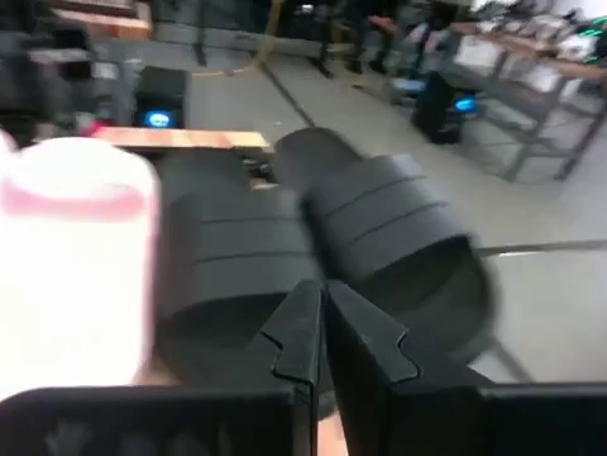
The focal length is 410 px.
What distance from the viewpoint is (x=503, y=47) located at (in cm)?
316.2

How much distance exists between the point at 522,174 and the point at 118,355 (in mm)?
3632

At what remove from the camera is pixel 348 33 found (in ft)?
14.404

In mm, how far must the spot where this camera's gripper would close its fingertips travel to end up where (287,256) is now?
122

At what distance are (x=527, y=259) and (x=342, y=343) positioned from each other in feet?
8.457

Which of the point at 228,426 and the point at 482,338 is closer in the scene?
the point at 228,426

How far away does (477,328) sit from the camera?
24.7cm

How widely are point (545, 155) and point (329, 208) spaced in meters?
3.537

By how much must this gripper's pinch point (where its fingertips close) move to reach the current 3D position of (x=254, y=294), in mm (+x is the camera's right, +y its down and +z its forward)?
(-32, 16, 103)

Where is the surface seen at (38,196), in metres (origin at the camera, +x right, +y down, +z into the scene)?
(-0.163, -0.019, 0.247)

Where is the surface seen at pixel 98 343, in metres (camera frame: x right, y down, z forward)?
(-0.099, 0.055, 0.193)

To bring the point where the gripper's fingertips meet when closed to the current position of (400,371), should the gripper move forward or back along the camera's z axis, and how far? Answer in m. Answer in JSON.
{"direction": "back", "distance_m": 0.049}

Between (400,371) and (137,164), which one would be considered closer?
(400,371)

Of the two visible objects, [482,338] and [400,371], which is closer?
[400,371]

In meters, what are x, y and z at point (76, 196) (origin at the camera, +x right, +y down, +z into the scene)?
(-0.144, -0.020, 0.255)

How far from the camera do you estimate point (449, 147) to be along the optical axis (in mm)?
3479

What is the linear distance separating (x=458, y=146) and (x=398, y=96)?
970mm

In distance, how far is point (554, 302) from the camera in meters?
2.070

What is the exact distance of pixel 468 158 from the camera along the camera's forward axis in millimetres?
3348

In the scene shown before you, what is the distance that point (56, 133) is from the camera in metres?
0.409

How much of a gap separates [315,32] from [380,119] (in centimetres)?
139.9

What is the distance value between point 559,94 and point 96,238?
340.9 cm

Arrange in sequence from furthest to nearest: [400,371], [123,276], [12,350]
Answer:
1. [123,276]
2. [12,350]
3. [400,371]

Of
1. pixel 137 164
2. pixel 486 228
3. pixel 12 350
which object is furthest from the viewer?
pixel 486 228

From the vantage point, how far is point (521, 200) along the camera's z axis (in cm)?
289.9

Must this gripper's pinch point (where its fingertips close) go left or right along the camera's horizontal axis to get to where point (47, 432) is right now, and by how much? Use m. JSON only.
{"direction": "left", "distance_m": 0.029}

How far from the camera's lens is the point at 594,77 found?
2830mm
